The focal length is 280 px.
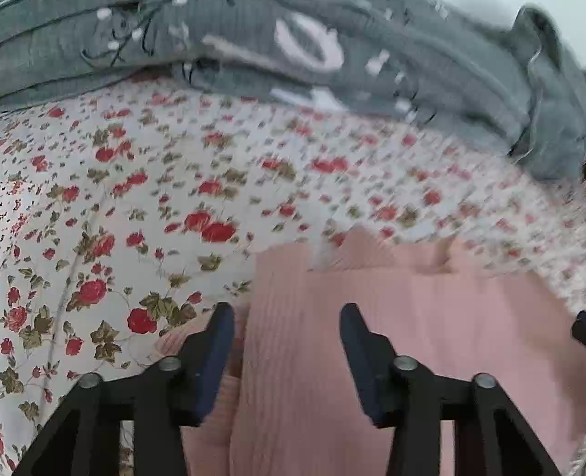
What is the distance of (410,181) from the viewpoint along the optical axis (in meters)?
0.304

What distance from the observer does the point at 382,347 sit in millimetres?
85

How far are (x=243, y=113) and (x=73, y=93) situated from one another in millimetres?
264

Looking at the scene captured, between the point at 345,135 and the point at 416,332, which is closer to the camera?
the point at 416,332

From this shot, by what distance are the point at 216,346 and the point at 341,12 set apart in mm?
392

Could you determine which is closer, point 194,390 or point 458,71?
point 194,390

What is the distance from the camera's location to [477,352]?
6.52 inches

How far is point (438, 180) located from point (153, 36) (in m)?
0.394

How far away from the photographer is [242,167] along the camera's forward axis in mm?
258

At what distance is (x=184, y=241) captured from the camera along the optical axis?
0.196 metres

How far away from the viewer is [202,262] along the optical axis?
190mm

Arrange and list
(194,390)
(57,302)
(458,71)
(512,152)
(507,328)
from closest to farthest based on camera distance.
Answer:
(194,390), (57,302), (507,328), (458,71), (512,152)

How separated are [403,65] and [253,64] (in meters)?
0.204

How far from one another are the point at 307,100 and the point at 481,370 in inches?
13.79

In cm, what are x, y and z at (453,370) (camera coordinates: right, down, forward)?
(11.2, 9.1, 15.6)

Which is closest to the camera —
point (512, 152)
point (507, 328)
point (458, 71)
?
point (507, 328)

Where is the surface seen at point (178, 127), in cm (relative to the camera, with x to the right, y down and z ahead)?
(-12.6, -12.2, 27.6)

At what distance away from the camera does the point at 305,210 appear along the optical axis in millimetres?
243

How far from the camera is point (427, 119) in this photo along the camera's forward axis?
1.233 ft

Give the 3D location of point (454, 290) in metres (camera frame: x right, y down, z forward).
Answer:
(0.124, 0.040, 0.189)

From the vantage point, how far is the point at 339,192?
26.6cm

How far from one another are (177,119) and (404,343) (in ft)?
1.023

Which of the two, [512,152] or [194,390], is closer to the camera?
[194,390]
